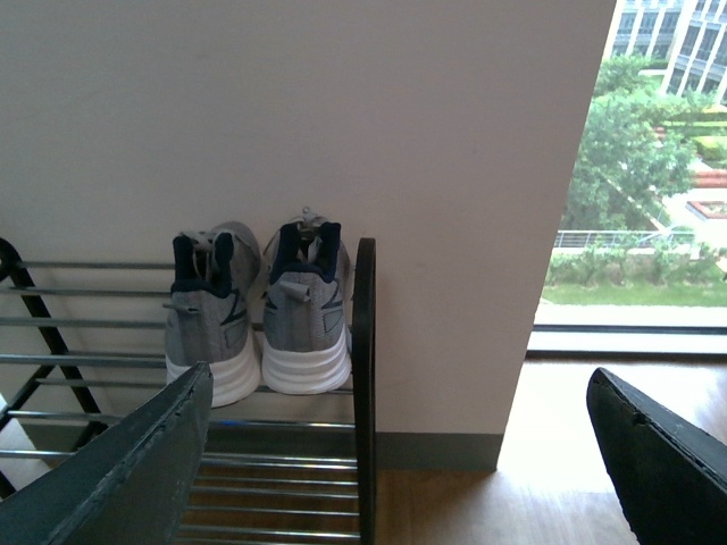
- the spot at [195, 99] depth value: 505 millimeters.
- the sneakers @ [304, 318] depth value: 366 millimeters.
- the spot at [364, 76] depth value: 490 millimeters.
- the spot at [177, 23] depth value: 463 millimeters.
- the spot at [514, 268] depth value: 630 millimeters.
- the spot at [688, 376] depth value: 1160 millimeters.
